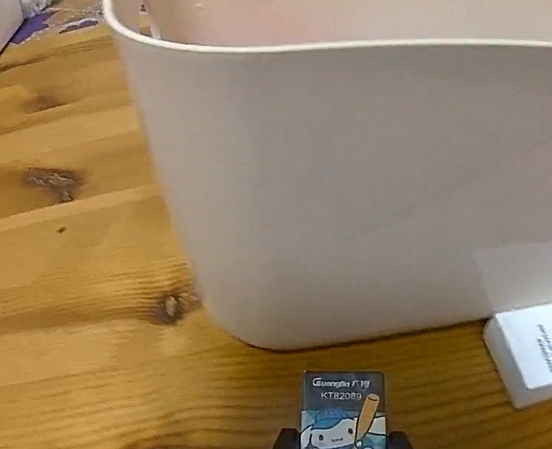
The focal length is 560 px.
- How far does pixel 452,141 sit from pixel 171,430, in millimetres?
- 124 mm
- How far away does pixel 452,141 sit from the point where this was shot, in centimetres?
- 11.7 cm
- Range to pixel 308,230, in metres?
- 0.135 m
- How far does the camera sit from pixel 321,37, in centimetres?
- 30.1 cm
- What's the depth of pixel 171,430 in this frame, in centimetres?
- 17.1 cm
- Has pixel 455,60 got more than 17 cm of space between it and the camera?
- no
